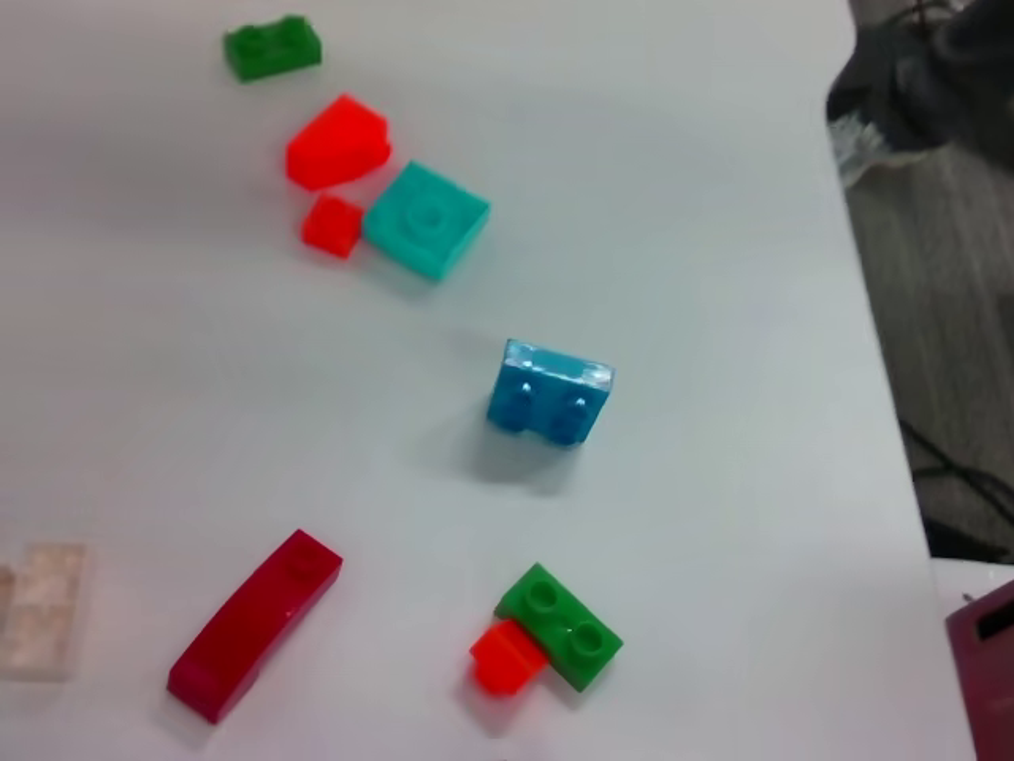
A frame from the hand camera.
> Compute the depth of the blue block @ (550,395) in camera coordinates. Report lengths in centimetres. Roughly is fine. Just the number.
27
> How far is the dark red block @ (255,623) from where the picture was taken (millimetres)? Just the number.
239
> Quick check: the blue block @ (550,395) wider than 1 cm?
Yes
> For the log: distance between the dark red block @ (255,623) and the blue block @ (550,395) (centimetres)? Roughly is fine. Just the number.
10
